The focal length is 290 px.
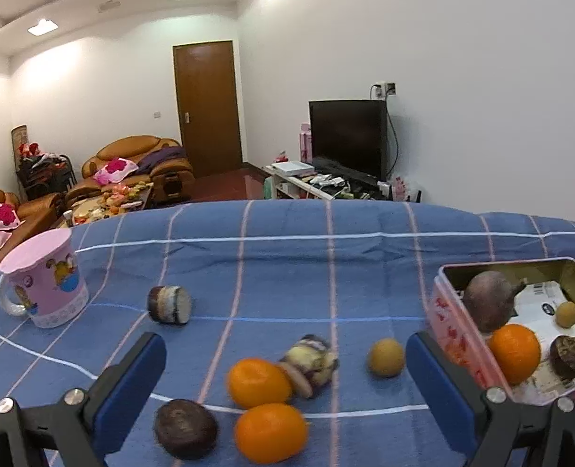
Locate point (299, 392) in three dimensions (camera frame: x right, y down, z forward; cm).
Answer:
(0.8, 10.0, 16.2)

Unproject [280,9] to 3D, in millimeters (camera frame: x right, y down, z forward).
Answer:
(-62, -2287, 2293)

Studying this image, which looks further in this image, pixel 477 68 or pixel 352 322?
pixel 477 68

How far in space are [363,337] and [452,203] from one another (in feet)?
4.194

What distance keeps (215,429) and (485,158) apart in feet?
4.348

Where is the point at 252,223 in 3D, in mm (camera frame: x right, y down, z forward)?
(-37, -10, 308)

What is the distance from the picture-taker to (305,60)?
85.99 inches

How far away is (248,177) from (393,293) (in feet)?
12.736

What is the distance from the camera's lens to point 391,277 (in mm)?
264

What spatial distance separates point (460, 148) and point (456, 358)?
4.142ft

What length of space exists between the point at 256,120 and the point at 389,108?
2.477 m

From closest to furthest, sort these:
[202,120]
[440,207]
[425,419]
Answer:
[425,419]
[440,207]
[202,120]

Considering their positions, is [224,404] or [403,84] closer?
[224,404]

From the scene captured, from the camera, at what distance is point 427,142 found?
1303 millimetres

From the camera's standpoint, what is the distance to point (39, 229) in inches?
78.75

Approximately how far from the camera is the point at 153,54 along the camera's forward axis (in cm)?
322.8

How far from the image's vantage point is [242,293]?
0.272m

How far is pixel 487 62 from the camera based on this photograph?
32.75 inches

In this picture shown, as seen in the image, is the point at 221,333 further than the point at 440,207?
No

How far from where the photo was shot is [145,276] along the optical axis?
0.981 ft

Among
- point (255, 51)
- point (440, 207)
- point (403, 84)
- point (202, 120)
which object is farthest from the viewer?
point (202, 120)

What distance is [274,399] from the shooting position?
152 millimetres

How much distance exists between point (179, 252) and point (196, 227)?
0.033 metres
